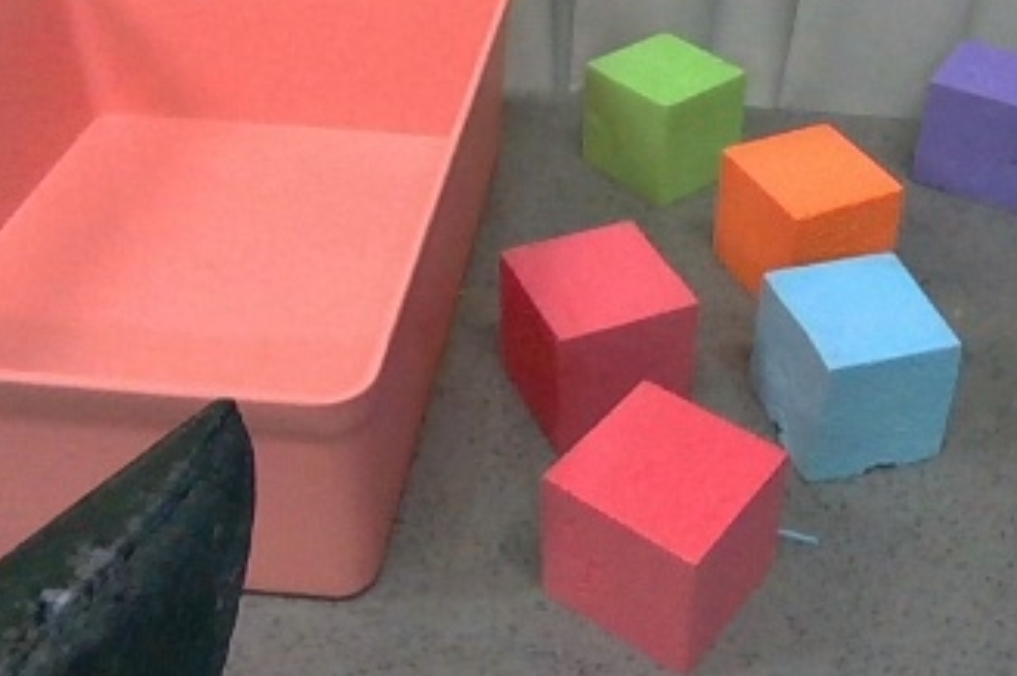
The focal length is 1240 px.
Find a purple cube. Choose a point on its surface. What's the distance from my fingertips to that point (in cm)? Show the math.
Where the fingertips would meet: at (771, 447), depth: about 10.2 cm
Purple cube: at (996, 97), depth: about 63.0 cm
Forward = object depth - fingertip depth = 63.0 - 10.2 = 52.8 cm
Right of the fingertips: about 16.8 cm
Down from the fingertips: about -8.2 cm
Total distance = sqrt(forward^2 + right^2 + down^2) = sqrt(52.8^2 + 16.8^2 + (-8.2)^2) = 56.0 cm
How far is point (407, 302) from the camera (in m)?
0.410
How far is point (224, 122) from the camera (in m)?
0.679
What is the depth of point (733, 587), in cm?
41.3
